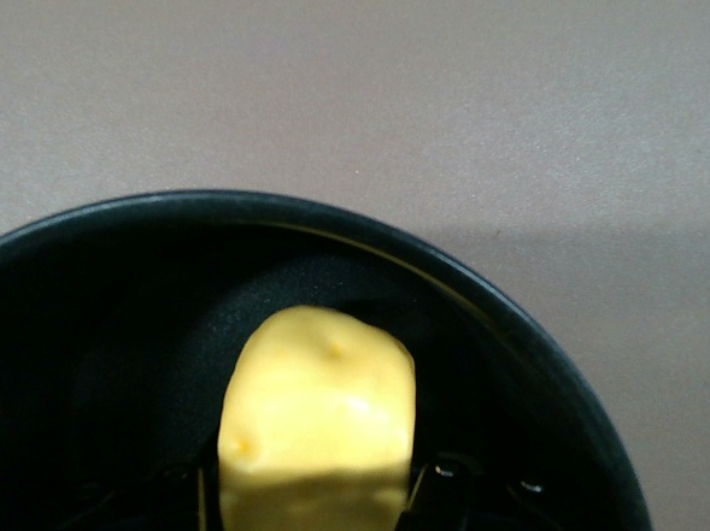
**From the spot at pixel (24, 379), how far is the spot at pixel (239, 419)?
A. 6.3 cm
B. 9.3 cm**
A

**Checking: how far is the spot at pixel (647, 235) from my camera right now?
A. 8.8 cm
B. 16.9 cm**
B

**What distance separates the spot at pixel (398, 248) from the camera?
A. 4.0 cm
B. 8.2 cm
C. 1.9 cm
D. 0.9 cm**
B

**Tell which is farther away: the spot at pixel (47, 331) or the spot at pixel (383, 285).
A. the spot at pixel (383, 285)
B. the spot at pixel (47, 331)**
A

